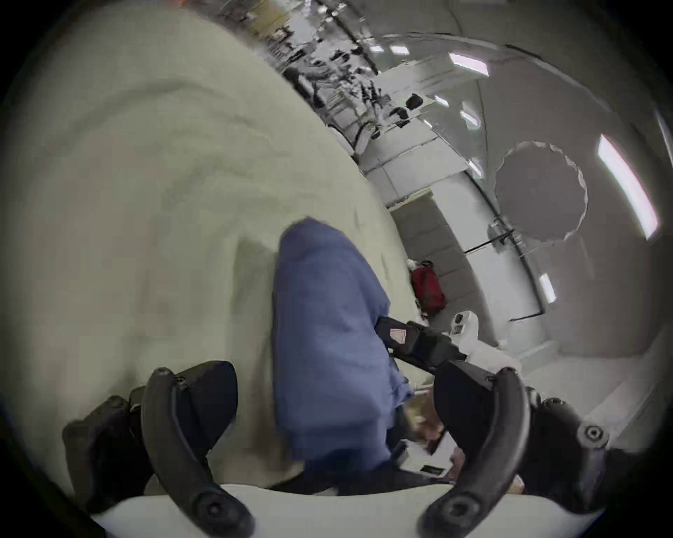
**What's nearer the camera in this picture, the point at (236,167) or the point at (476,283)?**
the point at (236,167)

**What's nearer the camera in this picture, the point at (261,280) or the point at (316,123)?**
the point at (261,280)

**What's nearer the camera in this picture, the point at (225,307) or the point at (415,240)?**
the point at (225,307)

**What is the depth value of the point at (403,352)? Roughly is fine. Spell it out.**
two hundred twenty-one millimetres

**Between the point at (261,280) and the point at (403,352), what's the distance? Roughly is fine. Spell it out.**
one hundred eighty-four millimetres

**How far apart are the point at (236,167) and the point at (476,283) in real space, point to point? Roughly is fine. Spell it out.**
one thousand one hundred ninety-four millimetres

